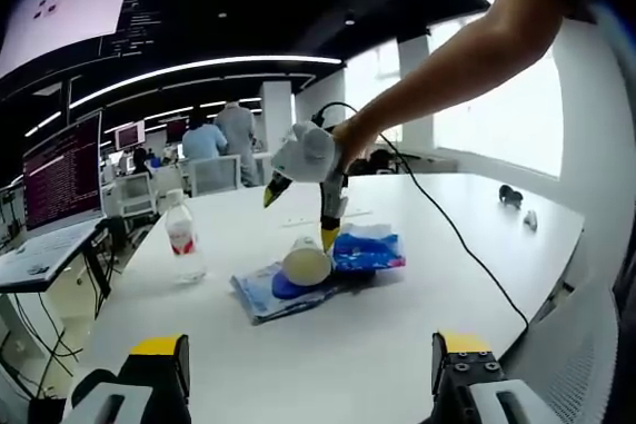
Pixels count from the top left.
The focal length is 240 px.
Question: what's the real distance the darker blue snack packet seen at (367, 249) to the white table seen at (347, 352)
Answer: About 20.0 cm apart.

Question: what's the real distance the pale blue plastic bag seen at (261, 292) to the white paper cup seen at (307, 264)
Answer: About 8.8 cm apart.

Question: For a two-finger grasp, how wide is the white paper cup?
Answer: Probably around 7.3 cm.

